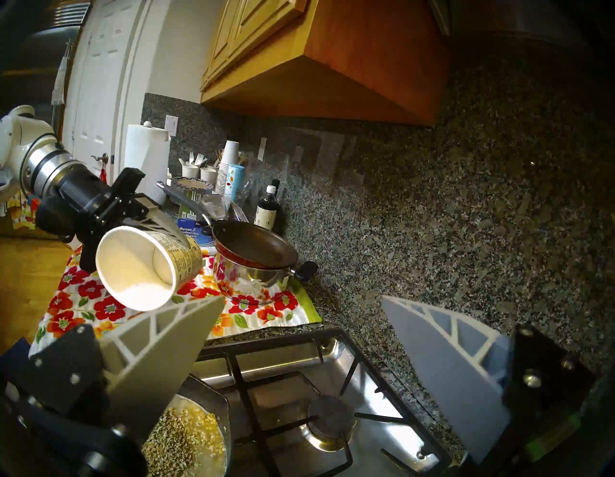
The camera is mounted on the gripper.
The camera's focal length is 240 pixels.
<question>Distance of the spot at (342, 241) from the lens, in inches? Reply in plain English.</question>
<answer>From the viewpoint of this photo, the spot at (342, 241) is 23.5 in away.</answer>
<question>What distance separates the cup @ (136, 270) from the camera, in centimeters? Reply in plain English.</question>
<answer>The cup @ (136, 270) has a depth from the camera of 25.0 cm.</answer>
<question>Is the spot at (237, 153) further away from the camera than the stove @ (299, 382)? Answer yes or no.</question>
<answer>yes</answer>
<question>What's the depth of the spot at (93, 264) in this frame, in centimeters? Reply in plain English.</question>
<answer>The camera is separated from the spot at (93, 264) by 25.6 cm.</answer>
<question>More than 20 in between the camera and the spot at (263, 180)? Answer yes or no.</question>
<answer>yes</answer>
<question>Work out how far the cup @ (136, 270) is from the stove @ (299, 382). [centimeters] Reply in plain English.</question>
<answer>Straight-line distance, the cup @ (136, 270) to the stove @ (299, 382): 28.6 cm.</answer>
